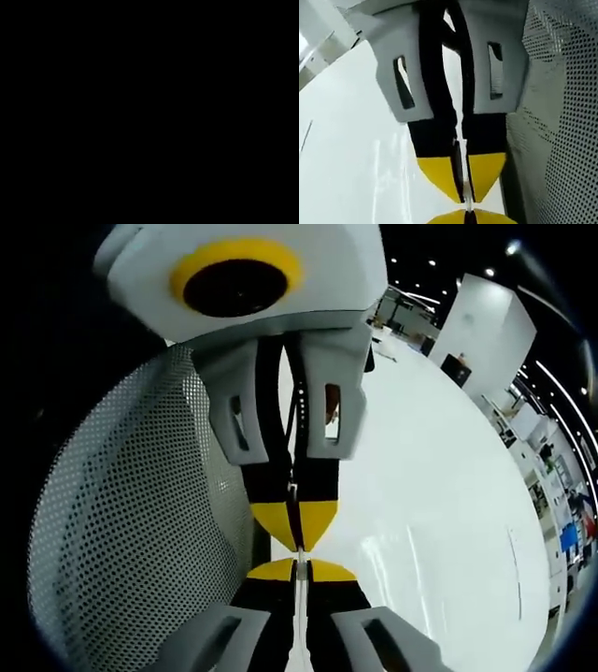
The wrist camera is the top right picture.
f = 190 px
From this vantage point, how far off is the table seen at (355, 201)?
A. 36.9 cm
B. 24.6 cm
B. 24.6 cm
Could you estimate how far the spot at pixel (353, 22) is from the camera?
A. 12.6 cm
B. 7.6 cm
B. 7.6 cm
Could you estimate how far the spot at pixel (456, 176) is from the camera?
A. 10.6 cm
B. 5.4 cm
A. 10.6 cm
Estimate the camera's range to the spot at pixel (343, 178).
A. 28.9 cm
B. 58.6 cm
A. 28.9 cm
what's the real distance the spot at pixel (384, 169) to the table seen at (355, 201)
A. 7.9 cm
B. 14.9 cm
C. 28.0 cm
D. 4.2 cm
A. 7.9 cm
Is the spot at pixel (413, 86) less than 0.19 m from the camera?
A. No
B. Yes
B. Yes
